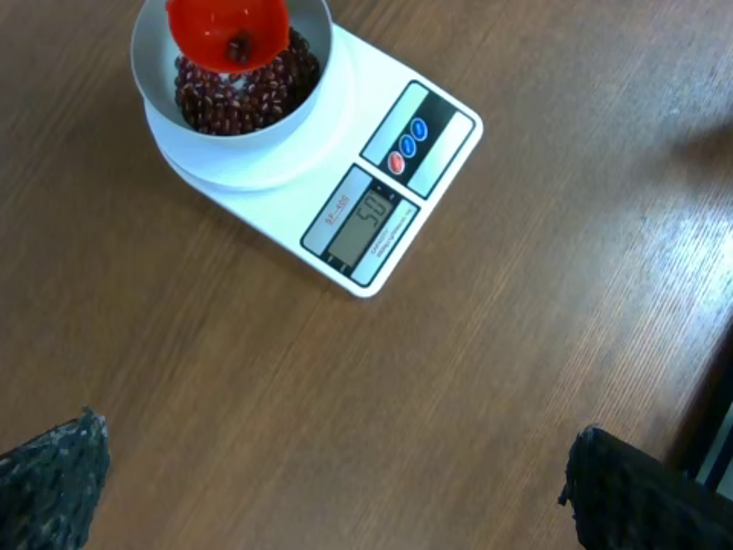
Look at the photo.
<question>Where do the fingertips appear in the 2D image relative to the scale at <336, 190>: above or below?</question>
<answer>Below</answer>
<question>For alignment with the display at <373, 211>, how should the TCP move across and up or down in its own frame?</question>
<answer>1.9 cm right; 3.8 cm down</answer>
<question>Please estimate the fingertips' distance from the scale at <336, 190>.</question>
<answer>Roughly 25.9 cm</answer>
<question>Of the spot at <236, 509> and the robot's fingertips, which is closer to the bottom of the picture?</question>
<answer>The spot at <236, 509></answer>
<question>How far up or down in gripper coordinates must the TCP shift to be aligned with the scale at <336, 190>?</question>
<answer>2.4 cm down</answer>
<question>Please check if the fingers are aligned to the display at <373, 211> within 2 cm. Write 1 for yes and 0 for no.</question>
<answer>0</answer>
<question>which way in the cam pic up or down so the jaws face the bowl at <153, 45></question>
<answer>Up</answer>
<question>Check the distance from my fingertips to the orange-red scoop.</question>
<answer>Roughly 24.7 cm</answer>
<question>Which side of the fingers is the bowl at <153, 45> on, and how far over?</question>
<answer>12.0 cm left</answer>
